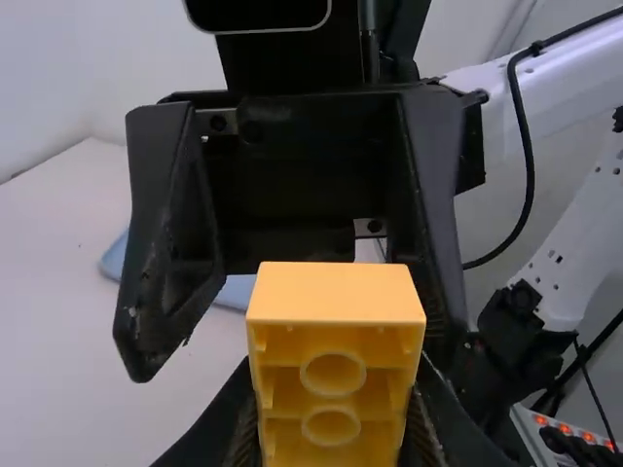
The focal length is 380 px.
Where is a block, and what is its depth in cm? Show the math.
Pixel: (336, 328)
Endpoints: (250, 364), (418, 364)
Span in pixels = 418 - 250 = 168 px
True span: about 3.1 cm
Depth = focal length * true span / span in pixels = 380 * 3.1 / 168 = 7.0 cm
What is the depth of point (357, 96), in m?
0.12
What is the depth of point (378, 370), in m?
0.07
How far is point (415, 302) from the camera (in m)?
0.07
